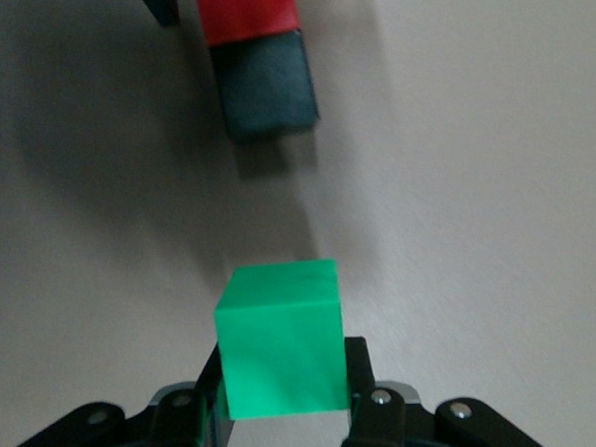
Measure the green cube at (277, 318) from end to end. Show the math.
Actual size ~ 4.8 cm
Opposite edges: (273, 265), (287, 415)
Size in pixels = sqrt((287 - 273)**2 + (415 - 265)**2) = 151 px
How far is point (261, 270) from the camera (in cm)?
15.7
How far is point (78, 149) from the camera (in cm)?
19.4
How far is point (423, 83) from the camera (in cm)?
20.4
